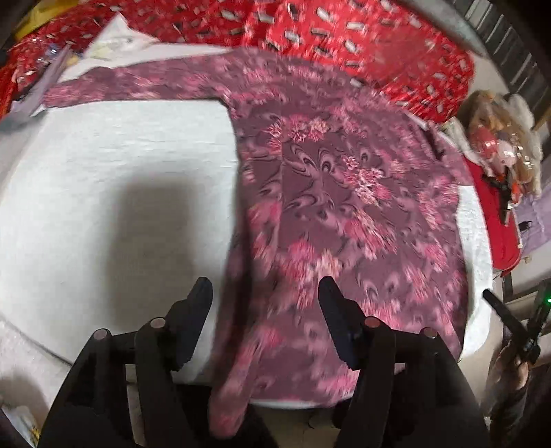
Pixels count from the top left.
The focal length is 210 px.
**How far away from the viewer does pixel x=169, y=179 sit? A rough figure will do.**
~7 inches

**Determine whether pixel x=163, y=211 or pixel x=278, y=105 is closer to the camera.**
pixel x=163, y=211

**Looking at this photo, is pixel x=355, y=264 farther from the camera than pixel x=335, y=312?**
yes

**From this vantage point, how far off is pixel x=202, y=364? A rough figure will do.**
~5 inches

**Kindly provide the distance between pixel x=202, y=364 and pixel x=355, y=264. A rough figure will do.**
~6 inches

